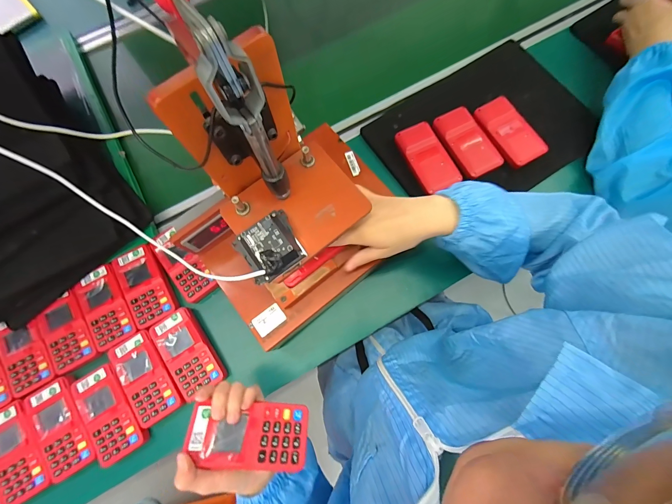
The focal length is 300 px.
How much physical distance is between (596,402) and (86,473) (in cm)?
56.5

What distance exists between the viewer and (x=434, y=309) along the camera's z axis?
1.822ft

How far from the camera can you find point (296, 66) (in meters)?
0.892

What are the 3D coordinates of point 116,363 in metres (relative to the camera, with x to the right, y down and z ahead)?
(-0.308, 0.157, 0.422)

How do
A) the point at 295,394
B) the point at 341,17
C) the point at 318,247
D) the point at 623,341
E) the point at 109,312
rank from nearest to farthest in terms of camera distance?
the point at 623,341, the point at 318,247, the point at 109,312, the point at 341,17, the point at 295,394

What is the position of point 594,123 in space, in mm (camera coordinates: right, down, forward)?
(417, -208, 483)

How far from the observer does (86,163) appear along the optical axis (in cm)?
43.6

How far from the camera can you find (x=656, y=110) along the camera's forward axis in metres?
0.436

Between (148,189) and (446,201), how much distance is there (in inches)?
19.02

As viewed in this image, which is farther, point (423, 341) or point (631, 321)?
point (423, 341)

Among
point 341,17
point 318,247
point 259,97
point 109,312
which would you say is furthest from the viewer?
point 341,17

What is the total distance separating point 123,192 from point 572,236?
0.611 metres

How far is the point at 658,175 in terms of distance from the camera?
422mm

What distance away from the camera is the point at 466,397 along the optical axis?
0.249m

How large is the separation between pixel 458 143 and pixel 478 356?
1.107 feet

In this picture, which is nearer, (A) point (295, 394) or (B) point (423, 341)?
(B) point (423, 341)

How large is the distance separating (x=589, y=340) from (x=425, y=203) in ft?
0.637

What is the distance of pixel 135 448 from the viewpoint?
40.0 centimetres

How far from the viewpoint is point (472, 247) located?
353mm

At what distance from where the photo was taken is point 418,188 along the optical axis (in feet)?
1.620

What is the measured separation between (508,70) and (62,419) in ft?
2.885

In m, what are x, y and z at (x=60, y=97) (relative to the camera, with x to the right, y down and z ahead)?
(-0.460, -0.258, 0.500)
